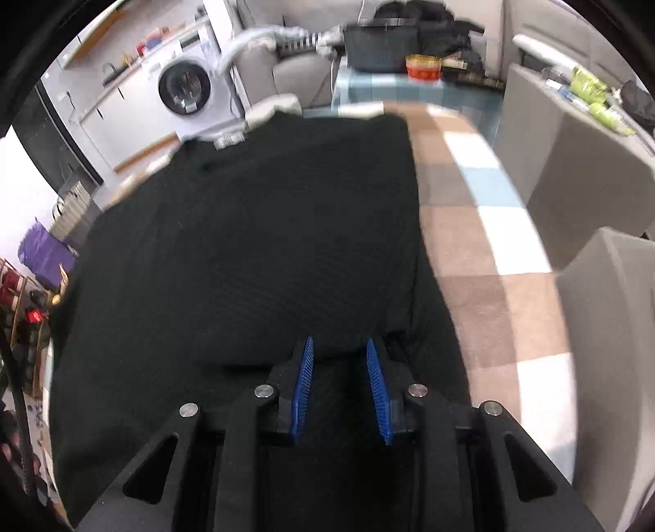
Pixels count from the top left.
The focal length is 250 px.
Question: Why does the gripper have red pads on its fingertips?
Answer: The pads on the gripper's fingertips are actually blue, not red.

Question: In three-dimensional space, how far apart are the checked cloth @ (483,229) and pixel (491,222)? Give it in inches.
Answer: 0.6 inches

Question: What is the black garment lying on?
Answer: It is lying on a table covered with a brown, white and blue checked cloth.

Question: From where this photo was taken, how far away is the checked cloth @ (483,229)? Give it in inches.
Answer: 7.2 inches

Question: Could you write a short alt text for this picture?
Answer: A black gripper with blue fingertip pads reaches over a dark garment spread on a checked tablecloth, with a washing machine and grey seating in the background.

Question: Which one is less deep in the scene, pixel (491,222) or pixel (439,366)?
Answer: pixel (439,366)

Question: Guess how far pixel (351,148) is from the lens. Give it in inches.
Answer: 9.3 inches

